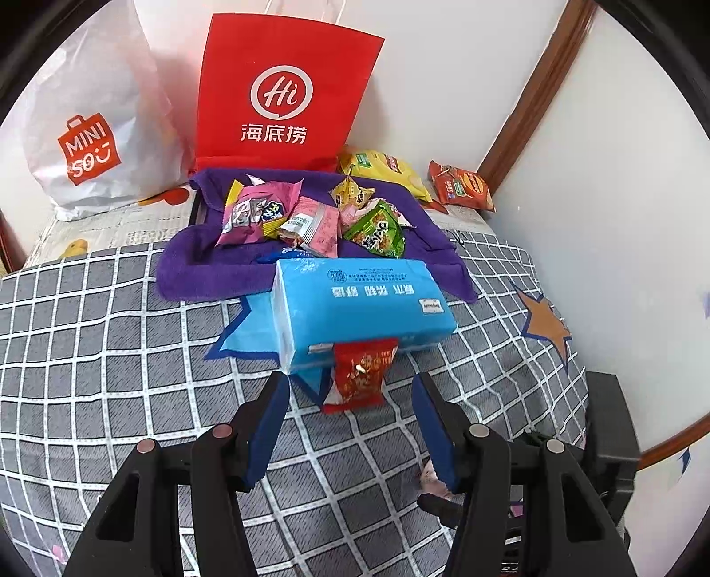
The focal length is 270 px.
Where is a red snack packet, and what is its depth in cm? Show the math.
Position in the image: (360, 375)
Edges: (333, 370), (384, 381)
Size in the image = sqrt((384 - 333)^2 + (381 - 370)^2) = 52 px
True size: about 4.1 cm
Depth = focal length * true size / size in the image = 270 * 4.1 / 52 = 21.3 cm
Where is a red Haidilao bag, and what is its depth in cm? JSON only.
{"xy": [283, 89], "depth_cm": 26.6}
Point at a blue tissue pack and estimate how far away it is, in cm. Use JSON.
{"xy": [361, 306], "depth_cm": 21.6}
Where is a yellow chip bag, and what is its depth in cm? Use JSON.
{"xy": [386, 171], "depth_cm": 45.2}
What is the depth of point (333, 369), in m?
0.239
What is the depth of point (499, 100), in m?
0.442
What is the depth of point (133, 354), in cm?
18.1
